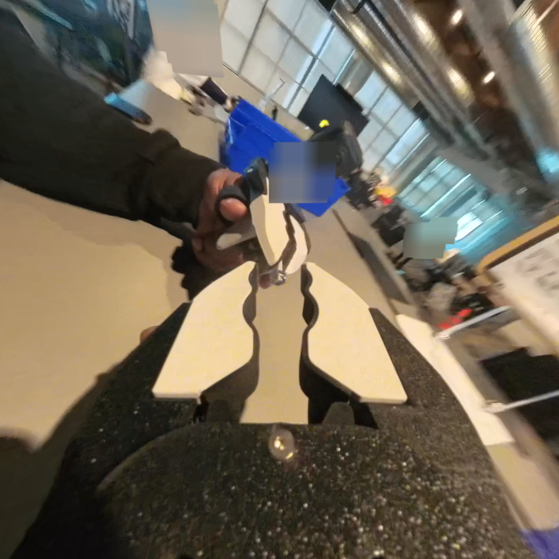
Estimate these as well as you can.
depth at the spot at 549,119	2.6m
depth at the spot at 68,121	0.2m
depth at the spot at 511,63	2.2m
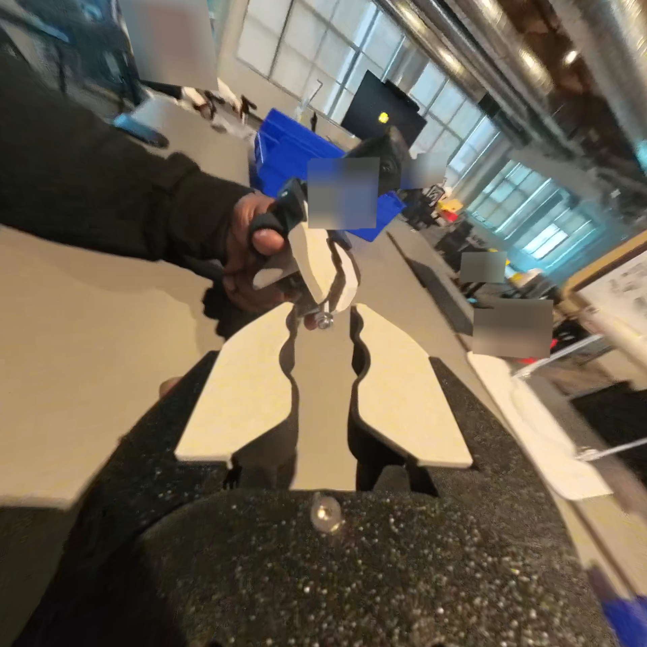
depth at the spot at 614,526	0.3m
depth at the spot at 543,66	4.1m
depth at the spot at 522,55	3.9m
